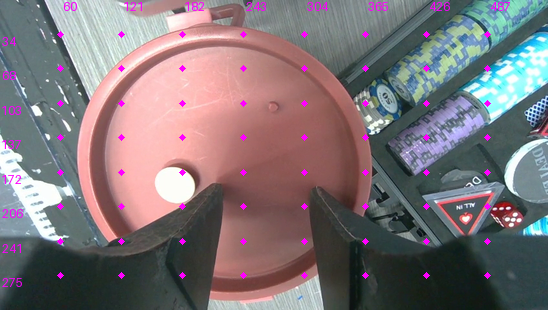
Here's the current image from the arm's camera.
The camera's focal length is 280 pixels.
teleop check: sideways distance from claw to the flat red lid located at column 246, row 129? left 0.009 m
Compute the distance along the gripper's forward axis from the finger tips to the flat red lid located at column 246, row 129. 0.018 m
